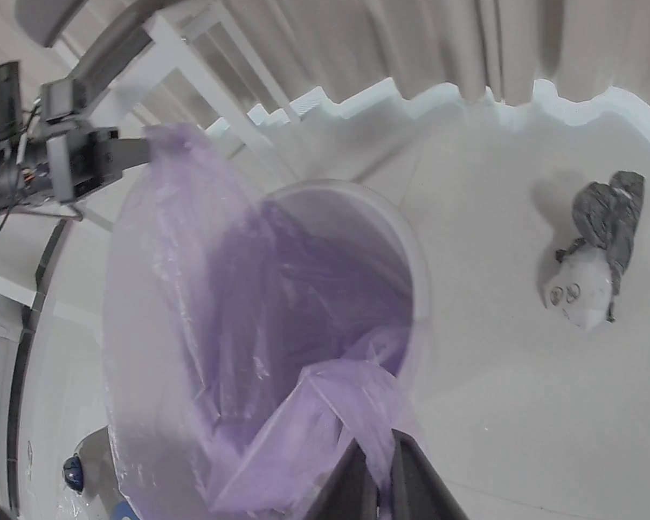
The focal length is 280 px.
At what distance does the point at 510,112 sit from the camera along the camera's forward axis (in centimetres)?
46.4

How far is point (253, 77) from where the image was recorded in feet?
2.367

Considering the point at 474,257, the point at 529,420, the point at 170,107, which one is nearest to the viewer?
the point at 529,420

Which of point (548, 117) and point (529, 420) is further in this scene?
point (548, 117)

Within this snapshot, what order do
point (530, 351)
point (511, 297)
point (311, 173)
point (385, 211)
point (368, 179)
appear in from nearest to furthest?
point (385, 211) < point (530, 351) < point (511, 297) < point (368, 179) < point (311, 173)

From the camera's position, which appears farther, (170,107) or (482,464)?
(170,107)

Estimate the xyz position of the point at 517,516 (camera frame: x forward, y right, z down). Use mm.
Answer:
(195, 216, 304)

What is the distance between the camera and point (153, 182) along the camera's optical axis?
0.597 ft

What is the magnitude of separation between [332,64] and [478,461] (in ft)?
2.658

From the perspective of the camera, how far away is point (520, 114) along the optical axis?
0.451 metres

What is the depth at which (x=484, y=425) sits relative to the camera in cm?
26.9

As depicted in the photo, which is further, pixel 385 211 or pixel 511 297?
pixel 511 297

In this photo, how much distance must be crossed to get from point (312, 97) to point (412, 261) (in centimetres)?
80.9

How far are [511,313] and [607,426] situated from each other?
197 millimetres

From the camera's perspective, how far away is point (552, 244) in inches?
12.74

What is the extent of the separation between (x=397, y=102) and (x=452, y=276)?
0.482 metres

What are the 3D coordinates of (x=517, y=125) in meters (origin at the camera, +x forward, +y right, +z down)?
(0.443, 0.364, -0.279)

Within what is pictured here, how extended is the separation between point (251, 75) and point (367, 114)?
0.349 meters

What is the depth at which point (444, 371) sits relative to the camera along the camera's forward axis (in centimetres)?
32.6

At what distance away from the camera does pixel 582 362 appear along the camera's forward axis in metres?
0.239

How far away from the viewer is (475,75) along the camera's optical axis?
43.4 cm

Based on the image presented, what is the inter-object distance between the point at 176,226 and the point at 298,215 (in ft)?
0.379

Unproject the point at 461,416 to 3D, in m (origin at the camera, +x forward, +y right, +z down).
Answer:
(0.289, 0.167, 0.196)
